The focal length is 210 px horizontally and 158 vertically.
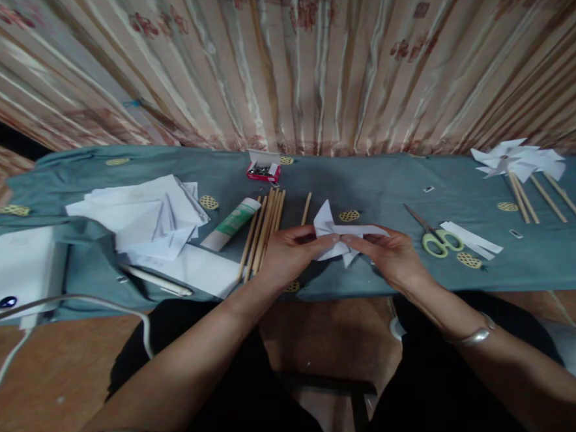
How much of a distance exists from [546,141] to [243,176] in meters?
1.25

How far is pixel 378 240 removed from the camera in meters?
0.27

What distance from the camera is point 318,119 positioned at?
25.26 inches

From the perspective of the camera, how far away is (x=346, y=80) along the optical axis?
1.762ft

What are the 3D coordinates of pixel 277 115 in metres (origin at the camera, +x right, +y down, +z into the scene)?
(-0.026, -0.409, 0.665)

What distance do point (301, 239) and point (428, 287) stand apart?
0.16 meters

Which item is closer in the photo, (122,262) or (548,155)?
(122,262)

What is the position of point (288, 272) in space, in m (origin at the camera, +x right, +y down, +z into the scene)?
(0.001, 0.083, 0.227)

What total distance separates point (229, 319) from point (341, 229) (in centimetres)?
17.2

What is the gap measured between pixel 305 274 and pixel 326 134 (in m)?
0.61

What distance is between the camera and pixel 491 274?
0.29 m

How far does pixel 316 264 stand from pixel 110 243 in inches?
11.58

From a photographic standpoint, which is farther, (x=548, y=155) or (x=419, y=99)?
(x=419, y=99)

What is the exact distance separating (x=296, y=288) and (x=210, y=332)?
4.92 inches

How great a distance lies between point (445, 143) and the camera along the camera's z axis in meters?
0.69

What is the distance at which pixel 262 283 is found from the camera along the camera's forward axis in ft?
0.74

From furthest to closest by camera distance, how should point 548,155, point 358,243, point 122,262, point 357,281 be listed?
point 548,155, point 122,262, point 357,281, point 358,243

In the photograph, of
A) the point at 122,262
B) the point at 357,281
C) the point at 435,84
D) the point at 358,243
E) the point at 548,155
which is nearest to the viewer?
the point at 358,243

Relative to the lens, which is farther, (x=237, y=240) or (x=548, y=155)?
(x=548, y=155)

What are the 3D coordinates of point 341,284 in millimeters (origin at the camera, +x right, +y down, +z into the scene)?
(79, 133, 291)

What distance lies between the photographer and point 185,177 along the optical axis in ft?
1.38

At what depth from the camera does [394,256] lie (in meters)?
0.22

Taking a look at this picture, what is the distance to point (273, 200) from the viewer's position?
0.38m
